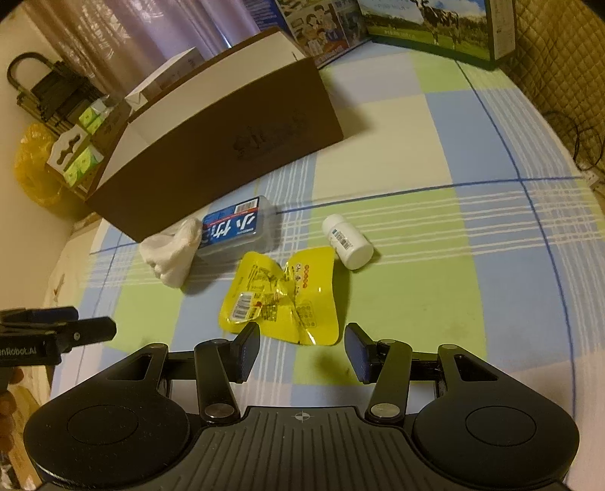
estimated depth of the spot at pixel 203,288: 29 centimetres.
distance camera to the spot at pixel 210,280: 30 centimetres.
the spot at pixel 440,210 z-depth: 23 centimetres.
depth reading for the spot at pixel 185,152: 28 centimetres.
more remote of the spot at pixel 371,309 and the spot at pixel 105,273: The spot at pixel 105,273.
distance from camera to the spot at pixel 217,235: 28 centimetres.
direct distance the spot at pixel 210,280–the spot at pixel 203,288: 1 centimetre.
